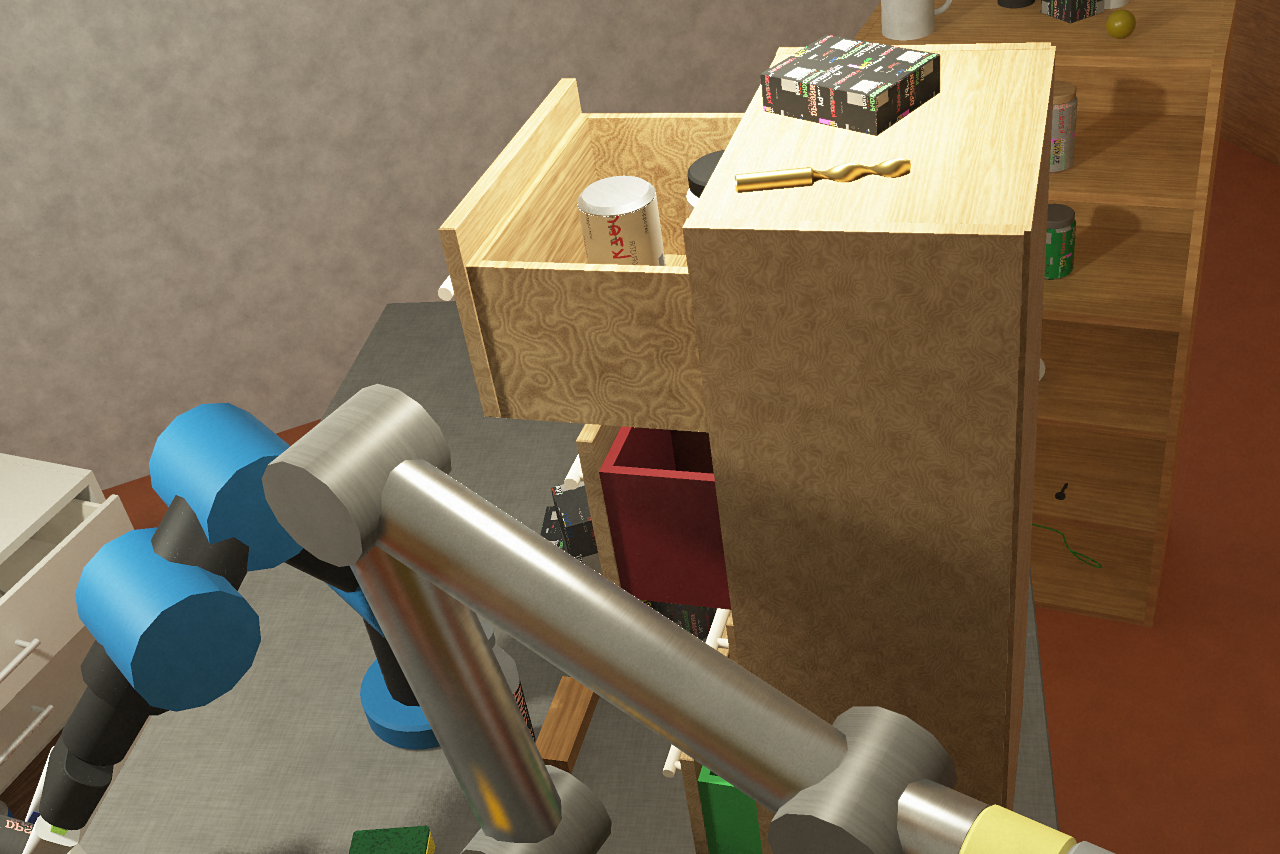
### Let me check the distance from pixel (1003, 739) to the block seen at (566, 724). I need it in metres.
0.512 m

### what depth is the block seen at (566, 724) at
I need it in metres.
1.346 m

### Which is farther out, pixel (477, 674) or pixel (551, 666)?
pixel (551, 666)

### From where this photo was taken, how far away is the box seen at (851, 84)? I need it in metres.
0.852 m

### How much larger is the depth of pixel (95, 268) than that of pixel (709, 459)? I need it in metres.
2.127 m

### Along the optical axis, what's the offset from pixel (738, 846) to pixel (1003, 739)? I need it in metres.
-0.202 m

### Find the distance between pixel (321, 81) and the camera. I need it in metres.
3.129 m

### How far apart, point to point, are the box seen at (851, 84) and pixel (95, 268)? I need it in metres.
2.702 m

